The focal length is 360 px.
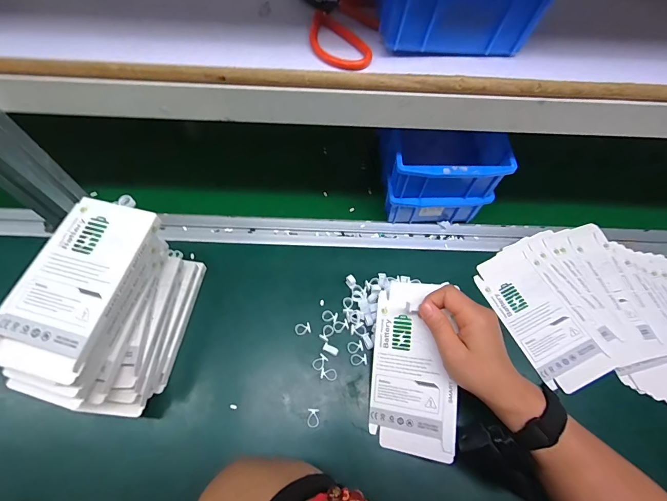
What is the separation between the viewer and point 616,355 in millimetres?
409

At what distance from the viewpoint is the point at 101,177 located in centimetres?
52.4

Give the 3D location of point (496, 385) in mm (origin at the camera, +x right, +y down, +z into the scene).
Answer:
(148, 123, 323)

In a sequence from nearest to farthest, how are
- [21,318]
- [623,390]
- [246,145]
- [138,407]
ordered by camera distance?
[21,318] < [138,407] < [623,390] < [246,145]

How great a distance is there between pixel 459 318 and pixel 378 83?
229 mm

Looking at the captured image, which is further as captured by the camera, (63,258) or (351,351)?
(351,351)

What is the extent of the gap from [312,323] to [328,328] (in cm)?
1.9

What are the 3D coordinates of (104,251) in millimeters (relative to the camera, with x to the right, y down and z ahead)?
(-201, 1, 312)

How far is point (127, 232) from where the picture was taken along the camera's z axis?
318mm

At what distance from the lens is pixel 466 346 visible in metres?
0.34

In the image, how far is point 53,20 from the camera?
0.46m

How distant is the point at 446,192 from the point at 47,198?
45.4 cm

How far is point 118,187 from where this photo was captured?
1.781 feet

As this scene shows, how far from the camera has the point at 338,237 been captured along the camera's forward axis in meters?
0.49

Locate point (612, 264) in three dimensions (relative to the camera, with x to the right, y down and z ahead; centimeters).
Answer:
(36.0, 1.8, 45.8)

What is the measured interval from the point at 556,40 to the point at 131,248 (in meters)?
0.54

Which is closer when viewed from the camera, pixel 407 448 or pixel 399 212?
pixel 407 448

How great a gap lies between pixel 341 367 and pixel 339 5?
0.37 m

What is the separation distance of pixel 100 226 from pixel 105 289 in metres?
0.06

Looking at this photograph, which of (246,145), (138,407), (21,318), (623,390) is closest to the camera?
(21,318)

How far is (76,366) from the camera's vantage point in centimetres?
27.5

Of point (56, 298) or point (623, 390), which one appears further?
point (623, 390)

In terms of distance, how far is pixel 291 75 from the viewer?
29.6 centimetres
